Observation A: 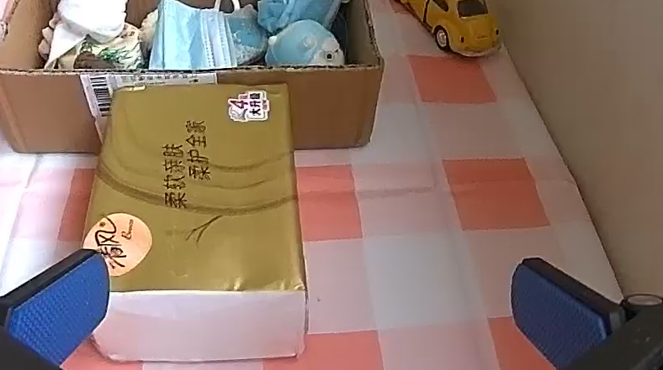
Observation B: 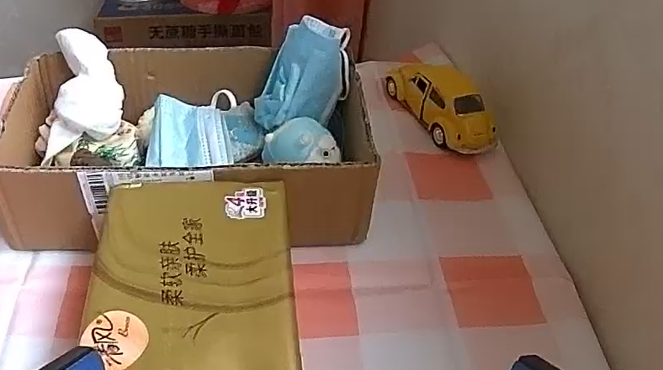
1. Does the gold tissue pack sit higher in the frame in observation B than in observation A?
No
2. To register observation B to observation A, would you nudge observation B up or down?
Up
